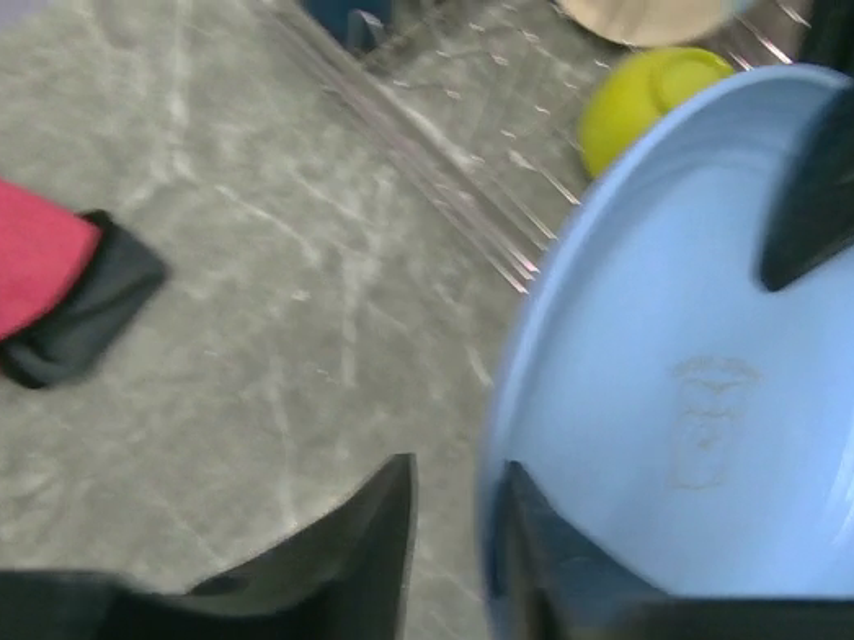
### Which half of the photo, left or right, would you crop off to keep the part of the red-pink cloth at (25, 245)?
right

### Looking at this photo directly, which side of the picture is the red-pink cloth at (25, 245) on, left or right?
left

